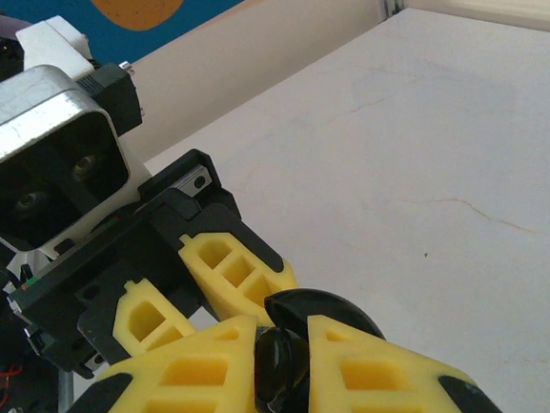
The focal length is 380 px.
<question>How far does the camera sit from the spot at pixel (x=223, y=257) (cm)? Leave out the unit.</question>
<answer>14.5</answer>
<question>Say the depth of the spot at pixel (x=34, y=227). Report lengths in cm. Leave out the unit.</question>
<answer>11.1</answer>
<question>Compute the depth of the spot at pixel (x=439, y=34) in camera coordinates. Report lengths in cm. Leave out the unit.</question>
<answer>58.0</answer>
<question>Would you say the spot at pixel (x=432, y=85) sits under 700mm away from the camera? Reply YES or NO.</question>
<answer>YES</answer>
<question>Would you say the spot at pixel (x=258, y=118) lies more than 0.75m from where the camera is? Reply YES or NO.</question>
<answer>NO</answer>
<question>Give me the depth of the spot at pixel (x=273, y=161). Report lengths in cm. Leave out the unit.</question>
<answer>50.2</answer>
